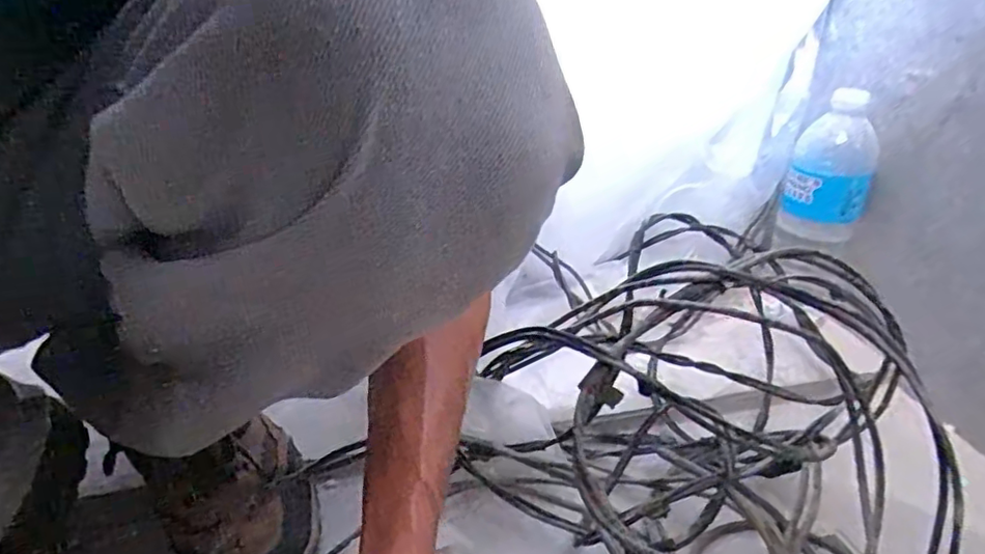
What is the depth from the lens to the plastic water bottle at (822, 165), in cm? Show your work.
Opposite edges: (853, 87), (809, 240)
True size across the view ~ 17.0 cm
Size in the image = sqrt((853 - 809)**2 + (240 - 87)**2) = 159 px
Focal length ~ 610 px
Depth = focal length * true size / size in the image = 610 * 17.0 / 159 = 65.2 cm
